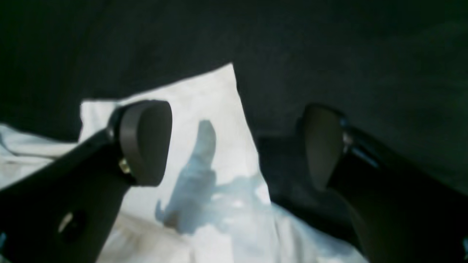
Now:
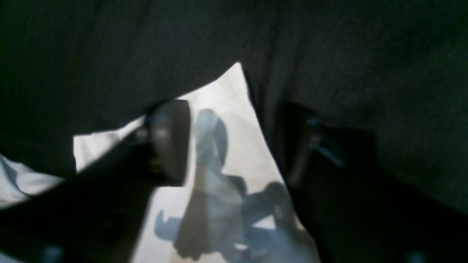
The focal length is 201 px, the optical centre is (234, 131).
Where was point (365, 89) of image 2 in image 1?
[303, 97]
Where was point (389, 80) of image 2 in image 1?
[317, 94]
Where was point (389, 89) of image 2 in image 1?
[316, 99]
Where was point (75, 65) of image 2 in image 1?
[79, 47]
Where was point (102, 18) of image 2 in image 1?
[112, 11]
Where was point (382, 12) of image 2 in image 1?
[317, 53]
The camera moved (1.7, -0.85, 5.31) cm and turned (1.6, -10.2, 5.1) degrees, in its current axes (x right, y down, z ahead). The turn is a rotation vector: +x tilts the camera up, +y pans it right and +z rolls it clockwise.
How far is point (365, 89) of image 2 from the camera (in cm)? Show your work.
Match in image 1: (303, 97)
Lens distortion: small
Corrected for the turn = (303, 97) rotated by (-1.6, 10.2, -5.1) degrees = (342, 92)
Parallax in x = 342 - 365 = -23 px
Pixels from centre = 342 - 234 = 108 px
Depth = (focal length · move right - pixels from centre · move ahead) / parallax = (201 · 1.7 - 108 · 5.31) / (-23) = (341.7 - 573.48) / (-23) = -231.78 / (-23) = 10.1 cm
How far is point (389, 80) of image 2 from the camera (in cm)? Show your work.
Match in image 1: (317, 94)
Lens distortion: small
Corrected for the turn = (317, 94) rotated by (-1.6, 10.2, -5.1) degrees = (358, 87)
Parallax in x = 358 - 389 = -31 px
Pixels from centre = 358 - 234 = 124 px
Depth = (focal length · move right - pixels from centre · move ahead) / parallax = (201 · 1.7 - 124 · 5.31) / (-31) = (341.7 - 658.44) / (-31) = -316.74 / (-31) = 10.2 cm
